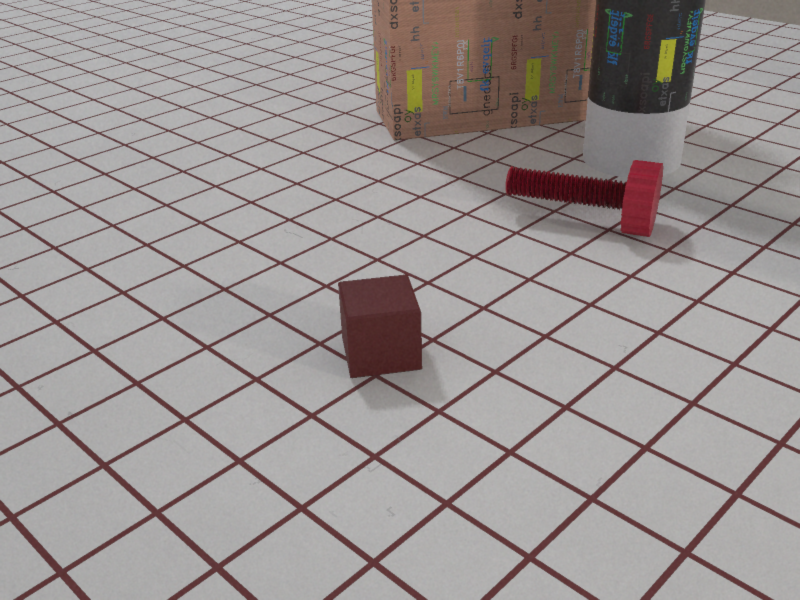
Is the camera more than 30 cm away from the bolt at <594, 192>? (Y/N) Y
The point at <425, 93> vs the cube at <380, 326>: is the first one nearer the camera? (Y/N) N
Report the depth value at the point at <381, 421>. It's about 33.3 cm away.
